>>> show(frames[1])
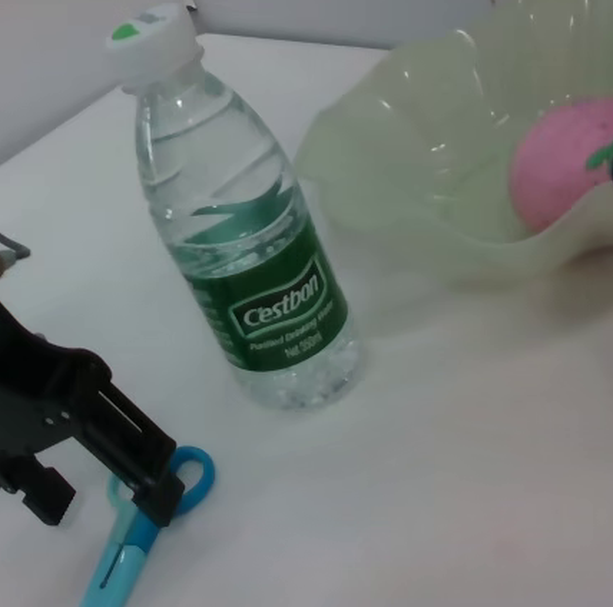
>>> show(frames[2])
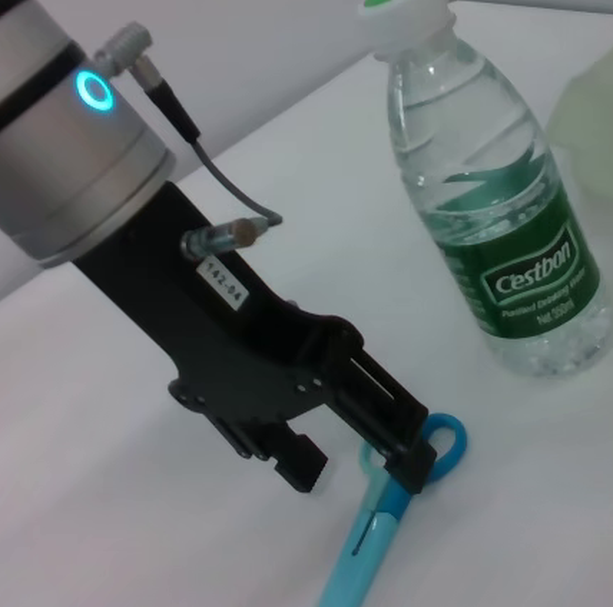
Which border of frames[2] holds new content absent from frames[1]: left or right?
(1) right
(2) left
(2) left
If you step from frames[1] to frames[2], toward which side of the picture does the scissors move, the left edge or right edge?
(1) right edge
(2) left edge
(1) right edge
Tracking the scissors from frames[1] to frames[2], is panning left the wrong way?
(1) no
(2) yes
(2) yes
